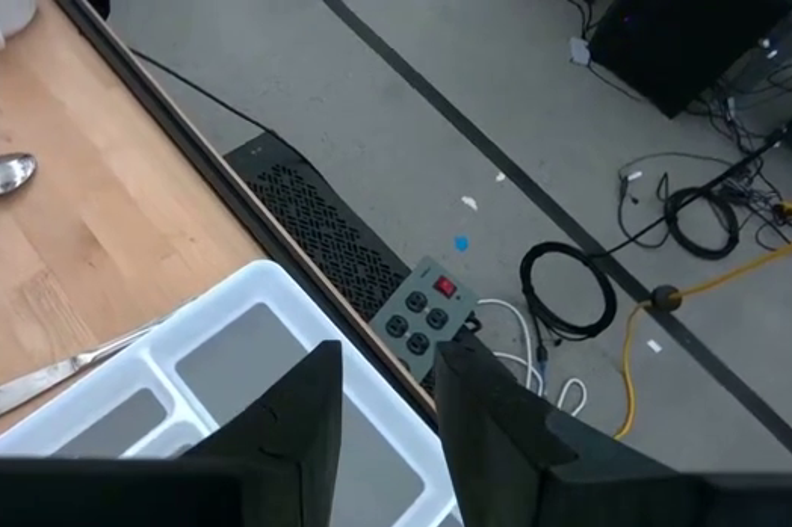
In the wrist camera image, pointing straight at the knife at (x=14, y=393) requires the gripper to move down.
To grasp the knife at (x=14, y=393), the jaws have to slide left.
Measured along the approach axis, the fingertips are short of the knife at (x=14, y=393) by 21.8 centimetres.
